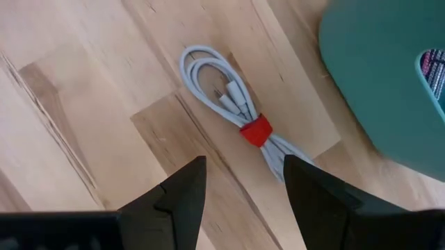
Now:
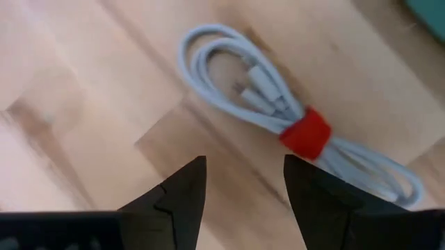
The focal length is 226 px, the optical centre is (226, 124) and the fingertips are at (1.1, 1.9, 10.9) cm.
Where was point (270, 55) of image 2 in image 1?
[242, 75]
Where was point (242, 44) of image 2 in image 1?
[225, 65]
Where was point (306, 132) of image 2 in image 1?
[257, 129]
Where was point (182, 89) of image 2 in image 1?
[176, 84]
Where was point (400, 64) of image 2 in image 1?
[316, 97]
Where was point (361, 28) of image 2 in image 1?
[299, 70]
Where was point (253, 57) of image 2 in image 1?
[231, 75]
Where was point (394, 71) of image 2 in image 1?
[313, 100]
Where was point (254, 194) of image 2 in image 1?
[214, 166]
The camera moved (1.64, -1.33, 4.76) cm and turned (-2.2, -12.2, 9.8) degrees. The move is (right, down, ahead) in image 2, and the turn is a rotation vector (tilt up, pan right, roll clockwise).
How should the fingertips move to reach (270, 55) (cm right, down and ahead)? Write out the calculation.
Same point in image 1: (242, 75)
Lens distortion: small, but the shift is too small to rely on once the turn is undone
Depth by eye ≈ 11.1 cm
Right of the camera = (x - centre x) · depth / focal length = (270 - 226) · 11.1 / 226 = 2.2 cm
Down from the camera = (y - centre y) · depth / focal length = (55 - 124) · 11.1 / 226 = -3.4 cm
Offset = (right, down, depth) - fingertips = (2.2, -3.4, 11.1) - (1.1, 1.9, 10.9) = (1.1, -5.3, 0.2) cm
Between the fingers? no
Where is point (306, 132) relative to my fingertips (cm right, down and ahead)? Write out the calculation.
Same point in image 1: (257, 129)
Lens distortion: small
With the camera's turn undone = (257, 129) rotated by (2.2, 12.2, -9.8) degrees = (308, 110)
Disparity in y = 110 - 132 = -22 px
Pixels from centre = 110 - 124 = -14 px
Depth = (focal length · move down - pixels from centre · move ahead) / disparity = (226 · (-1.33) - (-14) · 4.76) / (-22) = (-300.58 - (-66.64)) / (-22) = -233.94 / (-22) = 10.6 cm
Right of the camera = (x - centre x) · depth / focal length = (306 - 226) · 10.6 / 226 = 3.8 cm
Down from the camera = (y - centre y) · depth / focal length = (132 - 124) · 10.6 / 226 = 0.4 cm
Offset = (right, down, depth) - fingertips = (3.8, 0.4, 10.6) - (1.1, 1.9, 10.9) = (2.7, -1.5, -0.3) cm
Between the fingers? maybe
